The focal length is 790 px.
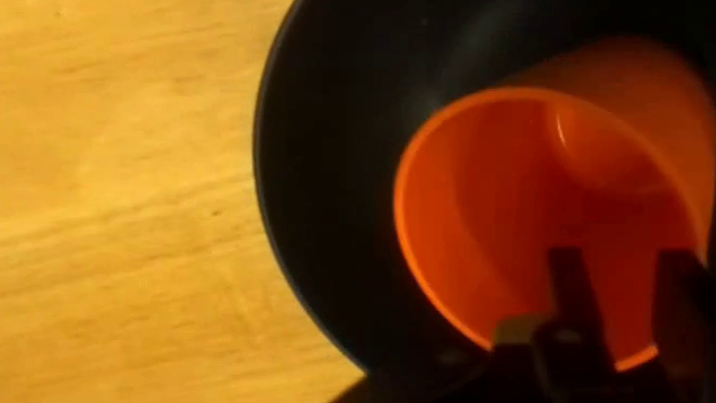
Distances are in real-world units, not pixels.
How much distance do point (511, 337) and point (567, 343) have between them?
0.59 inches

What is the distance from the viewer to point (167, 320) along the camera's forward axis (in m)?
0.345

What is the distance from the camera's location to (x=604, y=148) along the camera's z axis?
0.232 meters

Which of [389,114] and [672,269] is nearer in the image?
[672,269]

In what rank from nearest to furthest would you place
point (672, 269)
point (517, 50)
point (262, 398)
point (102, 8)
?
point (672, 269) → point (517, 50) → point (102, 8) → point (262, 398)

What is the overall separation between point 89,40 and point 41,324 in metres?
0.132

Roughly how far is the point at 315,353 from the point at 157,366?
7.2 cm

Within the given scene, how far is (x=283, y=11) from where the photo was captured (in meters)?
0.274

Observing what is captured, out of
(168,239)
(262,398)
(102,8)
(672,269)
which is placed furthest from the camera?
(262,398)

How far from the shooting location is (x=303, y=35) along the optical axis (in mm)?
224

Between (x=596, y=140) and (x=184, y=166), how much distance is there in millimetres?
155

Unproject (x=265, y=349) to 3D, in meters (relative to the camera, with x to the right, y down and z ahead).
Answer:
(-0.037, 0.062, 0.340)

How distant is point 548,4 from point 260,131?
10.0 cm

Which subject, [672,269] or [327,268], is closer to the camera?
[672,269]

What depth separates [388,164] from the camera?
270 mm

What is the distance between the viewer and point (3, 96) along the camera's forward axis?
0.314m

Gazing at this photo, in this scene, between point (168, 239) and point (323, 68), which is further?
point (168, 239)

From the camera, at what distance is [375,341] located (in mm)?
251

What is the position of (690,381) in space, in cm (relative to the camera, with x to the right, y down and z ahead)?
(6.0, 3.3, 13.7)

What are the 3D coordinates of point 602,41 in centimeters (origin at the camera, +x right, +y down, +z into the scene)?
(7.5, -4.9, 23.7)

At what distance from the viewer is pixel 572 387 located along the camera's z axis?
10.2cm

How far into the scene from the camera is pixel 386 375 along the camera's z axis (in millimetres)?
116

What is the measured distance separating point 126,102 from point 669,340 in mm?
218
